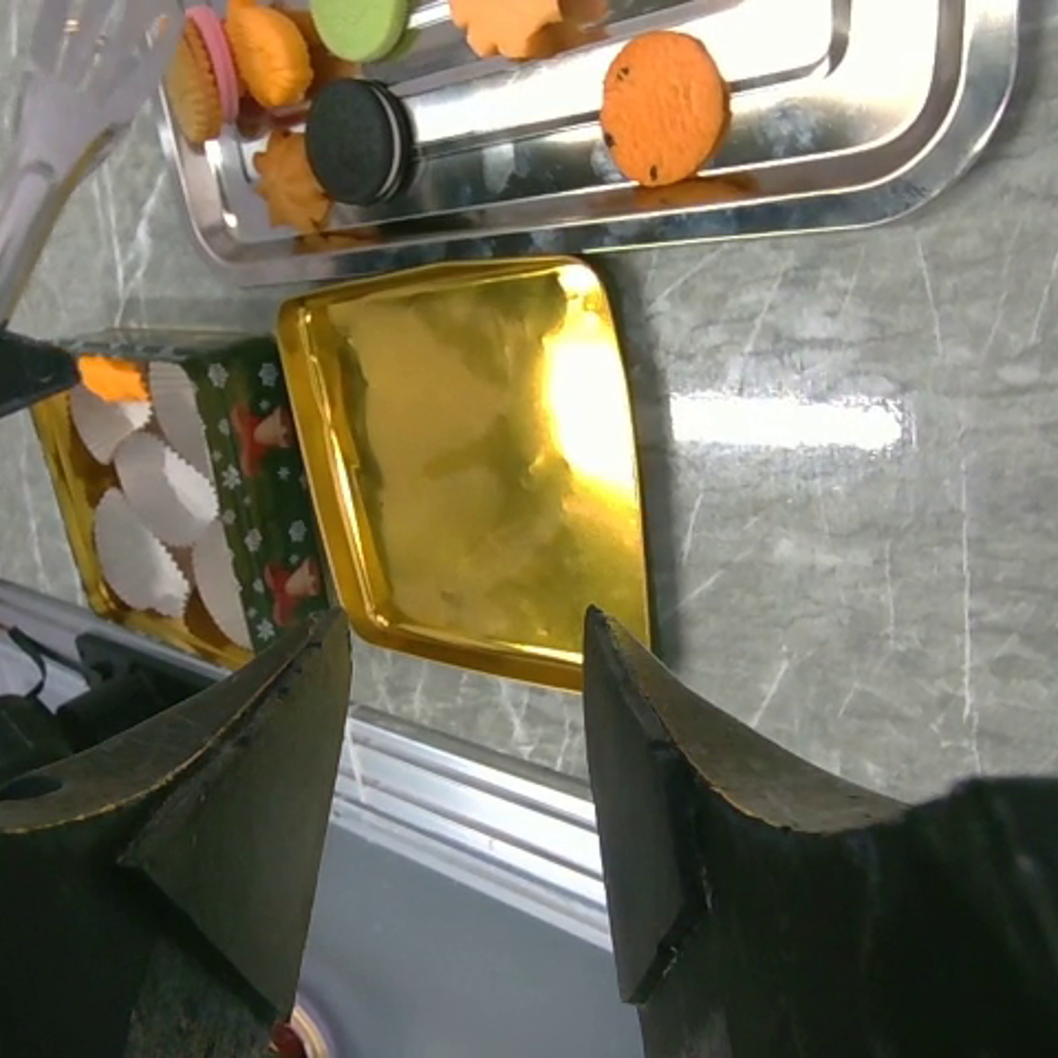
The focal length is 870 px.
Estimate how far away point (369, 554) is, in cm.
43.6
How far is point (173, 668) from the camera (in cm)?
61.1
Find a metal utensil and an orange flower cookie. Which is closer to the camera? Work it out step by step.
Metal utensil: pixel (102, 60), depth ≈ 30.8 cm
Orange flower cookie: pixel (664, 115), depth ≈ 26.3 cm
Depths: 26.3 < 30.8
Closer to the camera: orange flower cookie
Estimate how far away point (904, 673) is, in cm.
29.0
